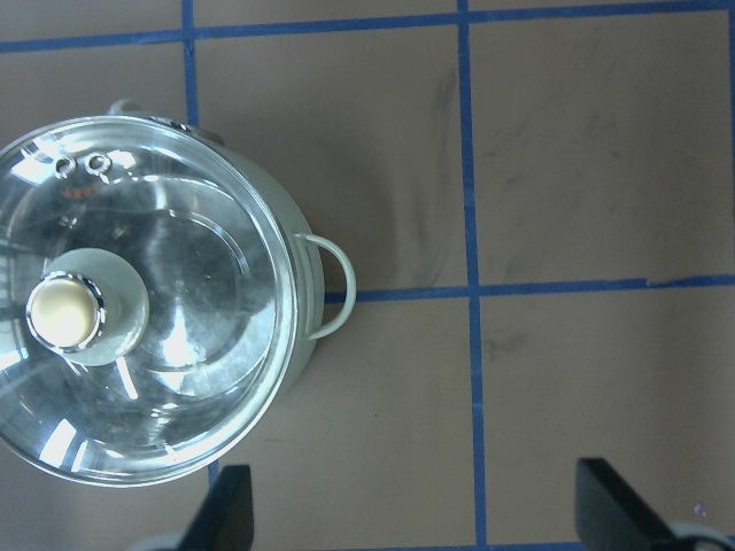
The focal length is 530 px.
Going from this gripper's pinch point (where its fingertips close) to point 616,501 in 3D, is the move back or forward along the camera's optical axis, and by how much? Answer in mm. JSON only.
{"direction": "back", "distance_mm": 39}

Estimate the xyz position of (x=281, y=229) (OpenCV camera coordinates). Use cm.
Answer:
(-6.0, -2.8, 34.3)

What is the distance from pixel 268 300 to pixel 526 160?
0.838ft

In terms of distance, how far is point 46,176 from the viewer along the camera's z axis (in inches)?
14.00

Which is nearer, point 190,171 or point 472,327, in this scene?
point 190,171

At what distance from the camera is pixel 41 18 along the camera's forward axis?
0.47 m

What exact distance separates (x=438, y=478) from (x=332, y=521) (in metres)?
0.10

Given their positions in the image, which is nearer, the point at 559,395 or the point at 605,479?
the point at 605,479

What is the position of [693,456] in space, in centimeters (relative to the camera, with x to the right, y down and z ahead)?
(28.3, 16.4, 47.0)

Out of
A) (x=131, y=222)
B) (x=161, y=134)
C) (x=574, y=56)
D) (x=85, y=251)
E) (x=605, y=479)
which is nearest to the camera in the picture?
(x=605, y=479)

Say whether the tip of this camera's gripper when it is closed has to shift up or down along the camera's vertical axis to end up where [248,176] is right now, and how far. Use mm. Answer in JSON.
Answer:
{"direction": "up", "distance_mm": 123}

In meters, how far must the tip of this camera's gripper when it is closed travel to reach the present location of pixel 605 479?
0.06

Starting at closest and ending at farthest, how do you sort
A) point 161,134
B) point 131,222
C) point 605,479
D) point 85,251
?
1. point 605,479
2. point 85,251
3. point 161,134
4. point 131,222

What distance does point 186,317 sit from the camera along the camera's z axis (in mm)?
375

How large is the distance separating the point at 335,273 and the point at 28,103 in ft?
1.03

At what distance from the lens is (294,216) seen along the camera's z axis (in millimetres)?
394

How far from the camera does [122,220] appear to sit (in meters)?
0.38

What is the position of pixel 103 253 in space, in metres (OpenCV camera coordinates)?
(-0.162, -0.011, 0.317)

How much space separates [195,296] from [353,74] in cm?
23.5

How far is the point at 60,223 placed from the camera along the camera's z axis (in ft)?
1.23

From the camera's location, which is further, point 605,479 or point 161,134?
point 161,134

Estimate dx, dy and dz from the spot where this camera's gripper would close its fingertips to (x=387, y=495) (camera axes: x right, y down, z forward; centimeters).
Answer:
(0.1, 14.2, 32.0)

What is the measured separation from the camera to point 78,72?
0.47 m

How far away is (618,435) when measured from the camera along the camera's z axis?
1.546ft

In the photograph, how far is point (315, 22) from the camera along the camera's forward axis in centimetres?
46.1

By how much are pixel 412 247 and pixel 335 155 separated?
105mm

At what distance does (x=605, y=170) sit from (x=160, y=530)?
0.52 m
